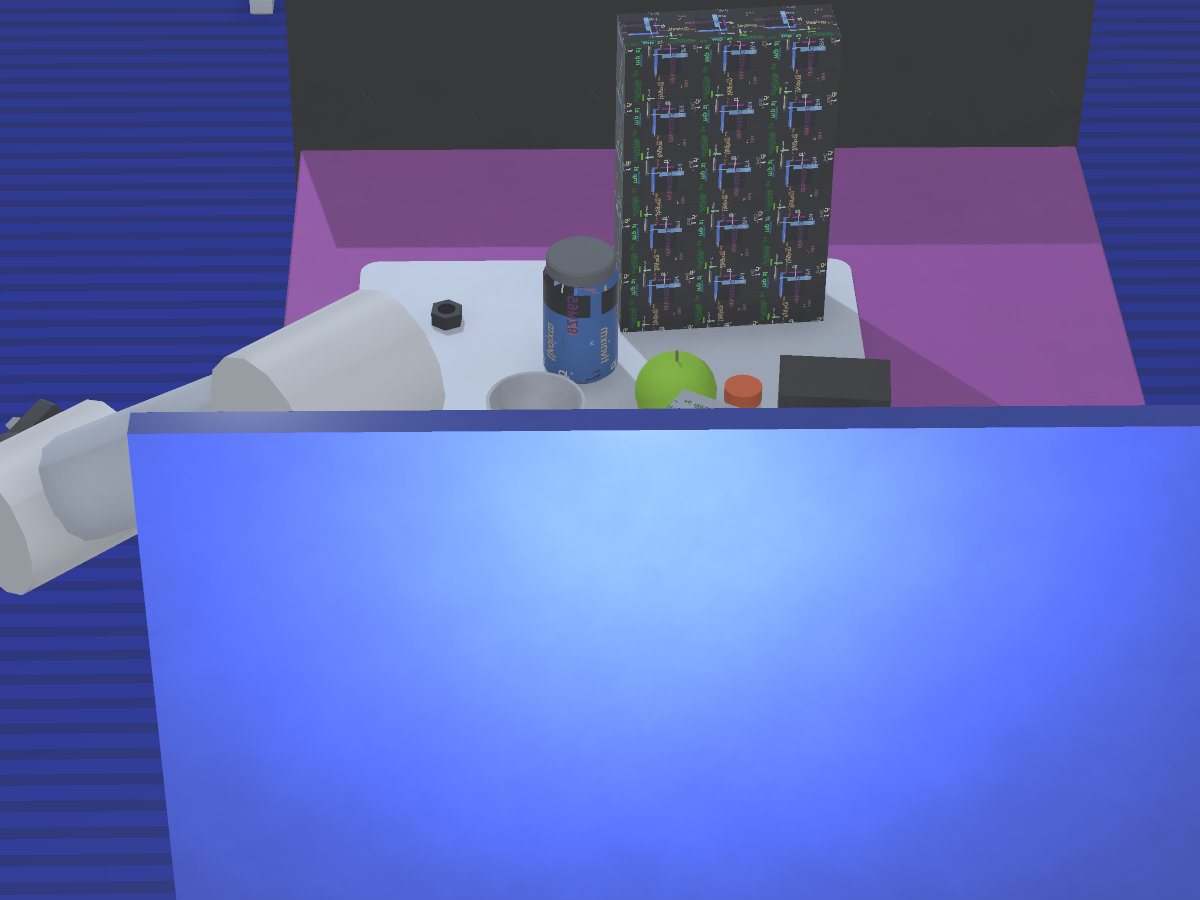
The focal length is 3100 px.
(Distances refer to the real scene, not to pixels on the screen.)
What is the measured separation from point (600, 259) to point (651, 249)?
80mm

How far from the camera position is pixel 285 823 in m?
1.917

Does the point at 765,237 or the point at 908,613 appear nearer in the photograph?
the point at 908,613

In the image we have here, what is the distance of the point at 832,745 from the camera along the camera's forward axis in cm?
188.8

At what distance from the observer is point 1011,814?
6.325ft

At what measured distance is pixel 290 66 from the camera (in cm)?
296.2

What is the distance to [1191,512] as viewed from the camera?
1.782 metres

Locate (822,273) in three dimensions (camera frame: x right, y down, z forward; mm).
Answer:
(195, -155, 2717)

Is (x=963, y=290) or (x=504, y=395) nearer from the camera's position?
(x=504, y=395)

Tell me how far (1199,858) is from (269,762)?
23.16 inches

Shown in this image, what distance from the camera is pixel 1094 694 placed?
186.8cm

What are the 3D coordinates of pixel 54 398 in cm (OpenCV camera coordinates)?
(-68.0, -6.4, 385.8)

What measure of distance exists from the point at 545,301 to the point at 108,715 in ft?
3.285

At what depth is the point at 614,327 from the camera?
2650 mm

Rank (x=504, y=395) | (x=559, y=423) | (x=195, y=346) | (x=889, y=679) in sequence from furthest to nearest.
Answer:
(x=195, y=346)
(x=504, y=395)
(x=889, y=679)
(x=559, y=423)

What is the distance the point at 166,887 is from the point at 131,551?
1.809 ft

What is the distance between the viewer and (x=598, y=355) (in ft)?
8.697
